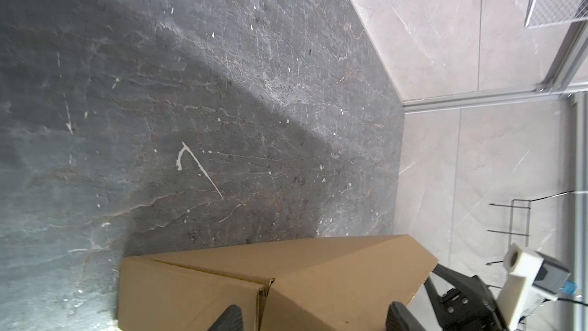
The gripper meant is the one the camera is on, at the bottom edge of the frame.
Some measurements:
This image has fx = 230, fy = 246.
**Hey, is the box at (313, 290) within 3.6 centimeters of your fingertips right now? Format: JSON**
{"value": true}

